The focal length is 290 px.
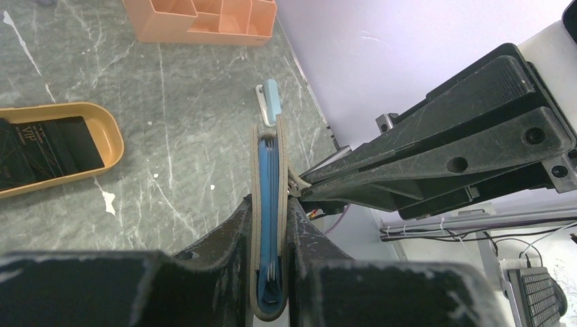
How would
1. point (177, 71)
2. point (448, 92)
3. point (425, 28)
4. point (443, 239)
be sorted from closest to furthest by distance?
point (448, 92) < point (177, 71) < point (425, 28) < point (443, 239)

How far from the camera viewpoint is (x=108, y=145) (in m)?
0.453

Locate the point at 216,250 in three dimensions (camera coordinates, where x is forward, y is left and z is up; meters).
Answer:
(0.079, 0.019, -0.023)

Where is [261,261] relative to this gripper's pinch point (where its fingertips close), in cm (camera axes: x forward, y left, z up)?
(-4.7, 0.3, -1.6)

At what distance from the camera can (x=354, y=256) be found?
2.593ft

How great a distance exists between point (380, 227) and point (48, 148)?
0.835 meters

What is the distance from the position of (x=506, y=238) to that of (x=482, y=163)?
768 mm

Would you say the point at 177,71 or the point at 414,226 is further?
the point at 414,226

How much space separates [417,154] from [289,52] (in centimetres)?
76.4

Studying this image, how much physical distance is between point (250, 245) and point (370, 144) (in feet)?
0.313

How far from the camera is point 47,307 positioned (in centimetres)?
3.0

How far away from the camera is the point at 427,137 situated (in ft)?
0.494

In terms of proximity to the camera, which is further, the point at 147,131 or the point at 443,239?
the point at 443,239

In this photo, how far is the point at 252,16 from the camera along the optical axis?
68.7 cm

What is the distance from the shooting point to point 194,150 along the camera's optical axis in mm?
561

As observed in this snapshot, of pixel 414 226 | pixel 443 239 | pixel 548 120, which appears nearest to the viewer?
pixel 548 120

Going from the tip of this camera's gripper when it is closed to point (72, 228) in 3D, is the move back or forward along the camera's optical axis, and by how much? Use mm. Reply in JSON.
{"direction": "forward", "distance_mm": 254}

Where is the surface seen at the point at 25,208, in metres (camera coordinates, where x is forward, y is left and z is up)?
(0.376, 0.339, -0.055)

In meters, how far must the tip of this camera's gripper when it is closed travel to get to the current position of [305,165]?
0.618

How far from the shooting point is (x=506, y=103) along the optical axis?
0.136 m

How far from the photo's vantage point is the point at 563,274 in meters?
0.733

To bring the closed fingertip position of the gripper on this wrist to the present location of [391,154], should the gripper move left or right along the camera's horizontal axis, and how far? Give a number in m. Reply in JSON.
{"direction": "right", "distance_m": 0.061}

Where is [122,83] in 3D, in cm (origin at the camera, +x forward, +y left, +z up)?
(50.1, 28.4, 14.1)

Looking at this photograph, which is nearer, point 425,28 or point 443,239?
point 425,28

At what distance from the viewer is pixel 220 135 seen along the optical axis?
0.609m

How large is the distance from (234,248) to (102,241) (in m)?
0.435

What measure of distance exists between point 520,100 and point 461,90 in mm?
25
